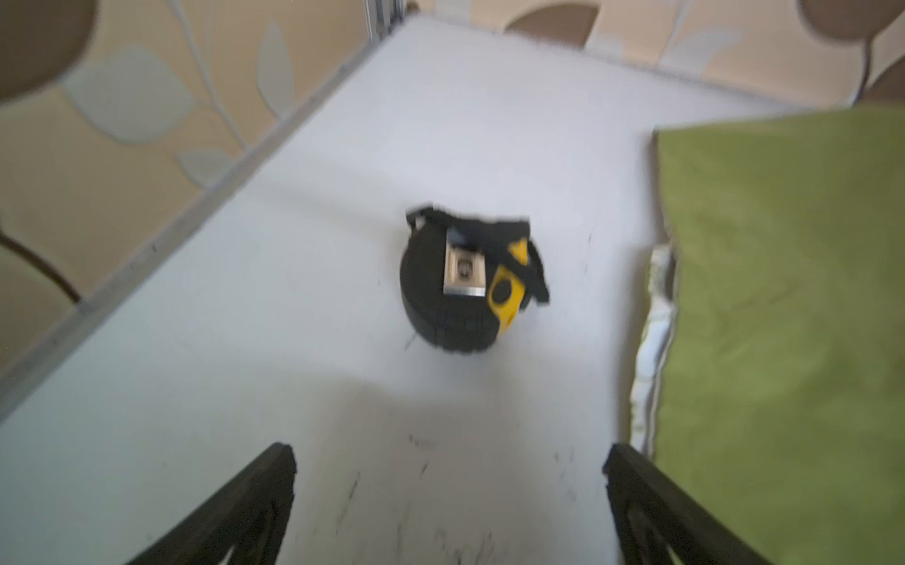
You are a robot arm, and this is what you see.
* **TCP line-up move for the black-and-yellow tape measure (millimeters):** right: 11, up: 29
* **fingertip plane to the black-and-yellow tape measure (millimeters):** 70
